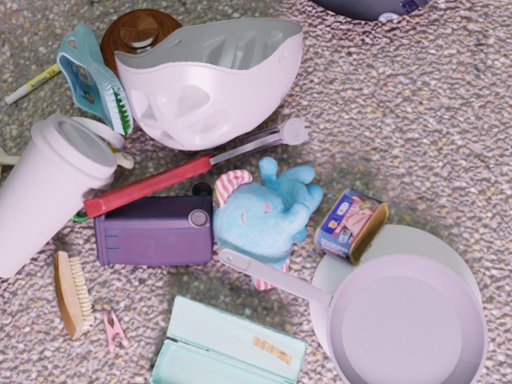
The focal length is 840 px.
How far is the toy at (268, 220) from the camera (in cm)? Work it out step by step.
Edges: (269, 156), (269, 265)
Real span parallel to the image plane ≈ 14.8 cm
Span in the image = 265 − 156 = 109 px
Distance = focal length × real span / span in the image = 840 × 14.8 / 109 = 114.1 cm
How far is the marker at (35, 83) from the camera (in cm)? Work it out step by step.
Edges: (5, 103), (59, 66)
Real span parallel to the image plane ≈ 10.4 cm
Span in the image = √((59 − 5)² + (103 − 66)²) = 65 px
Distance = focal length × real span / span in the image = 840 × 10.4 / 65 = 134.4 cm
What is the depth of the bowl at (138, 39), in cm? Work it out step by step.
Edges: (104, 62), (170, 15)
Real span parallel to the image plane ≈ 12.7 cm
Span in the image = √((170 − 104)² + (62 − 15)²) = 81 px
Distance = focal length × real span / span in the image = 840 × 12.7 / 81 = 131.7 cm
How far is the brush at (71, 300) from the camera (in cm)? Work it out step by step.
Edges: (60, 250), (82, 333)
Real span parallel to the image plane ≈ 11.9 cm
Span in the image = √((82 − 60)² + (333 − 250)²) = 86 px
Distance = focal length × real span / span in the image = 840 × 11.9 / 86 = 116.2 cm
